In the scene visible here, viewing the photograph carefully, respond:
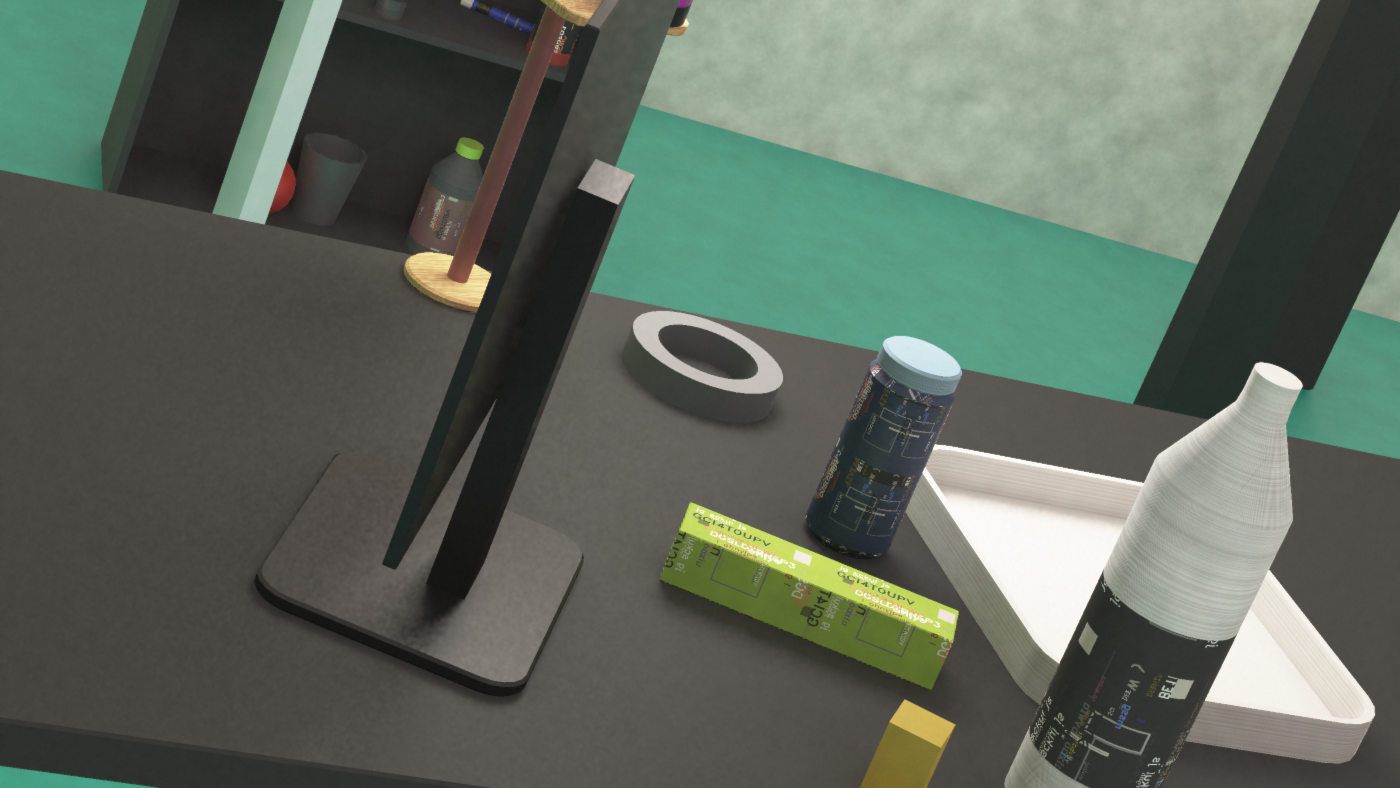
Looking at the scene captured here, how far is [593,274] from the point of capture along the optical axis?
2132 millimetres

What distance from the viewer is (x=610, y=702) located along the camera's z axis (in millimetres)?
2170

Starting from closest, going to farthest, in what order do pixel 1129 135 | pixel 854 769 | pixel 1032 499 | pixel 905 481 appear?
pixel 854 769 < pixel 905 481 < pixel 1032 499 < pixel 1129 135

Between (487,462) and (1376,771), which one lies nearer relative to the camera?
(487,462)

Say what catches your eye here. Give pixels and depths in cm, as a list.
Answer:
- jar [883,447]: 242.4 cm
- bottle [1168,600]: 215.4 cm

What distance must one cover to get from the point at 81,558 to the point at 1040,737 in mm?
583

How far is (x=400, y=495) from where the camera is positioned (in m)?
2.29

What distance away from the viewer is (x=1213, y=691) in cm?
247.6

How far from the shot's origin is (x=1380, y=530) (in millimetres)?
2850

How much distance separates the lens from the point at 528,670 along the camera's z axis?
214.7cm

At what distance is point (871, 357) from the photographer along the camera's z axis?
2.79 meters

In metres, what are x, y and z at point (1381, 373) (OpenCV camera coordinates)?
(0.966, -0.029, 5.224)

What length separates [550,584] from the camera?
2252 millimetres

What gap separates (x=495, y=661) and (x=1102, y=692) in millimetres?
361

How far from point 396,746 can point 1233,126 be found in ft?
11.16

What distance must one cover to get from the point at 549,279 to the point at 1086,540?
2.123 feet

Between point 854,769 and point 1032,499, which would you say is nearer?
point 854,769

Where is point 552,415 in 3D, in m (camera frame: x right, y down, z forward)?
(-0.100, 0.015, 2.492)
